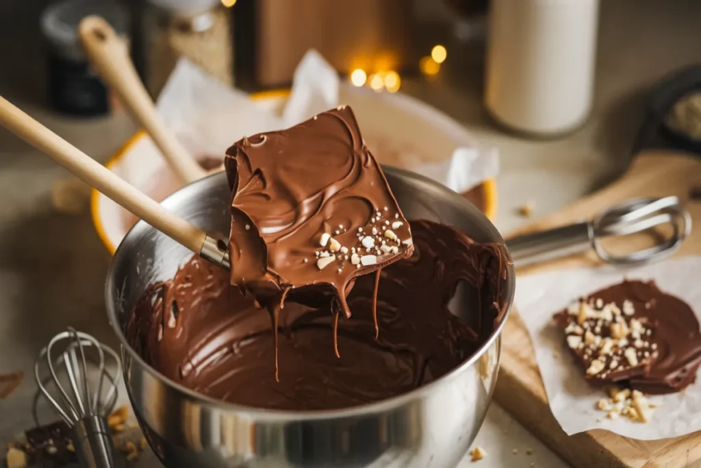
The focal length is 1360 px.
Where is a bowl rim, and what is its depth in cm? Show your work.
Position in the image: (321, 412)
Edge pixels: (122, 342), (512, 305)
Size in the image = √((512 - 122)² + (342 - 305)²) = 392 px
Physical size ≈ 17.7 cm
Distance from the camera = focal length × physical size / size in the image = 1360 × 17.7 / 392 = 61.4 cm
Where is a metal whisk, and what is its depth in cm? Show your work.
Position in the image: (606, 229)
Edge pixels: (510, 251), (690, 218)
Size in the image = √((690 - 510)² + (251 - 218)²) = 183 px
Physical size ≈ 11.0 cm
Distance from the camera = focal length × physical size / size in the image = 1360 × 11.0 / 183 = 81.7 cm
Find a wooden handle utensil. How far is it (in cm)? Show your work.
Position in the image: (134, 92)
Edge pixels: (83, 19), (194, 180)
Size in the image = √((194 - 83)² + (180 - 19)²) = 196 px
Physical size ≈ 11.6 cm
Distance from the camera = focal length × physical size / size in the image = 1360 × 11.6 / 196 = 80.5 cm
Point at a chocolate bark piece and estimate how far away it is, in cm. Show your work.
Position in the image: (311, 210)
Edge pixels: (303, 122), (317, 299)
Size in the image = √((317 - 303)² + (299 - 122)²) = 178 px
Physical size ≈ 8.8 cm
Distance from the camera = focal length × physical size / size in the image = 1360 × 8.8 / 178 = 67.2 cm
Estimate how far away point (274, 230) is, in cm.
66.5
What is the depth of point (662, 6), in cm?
112.0
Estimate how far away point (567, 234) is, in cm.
82.3
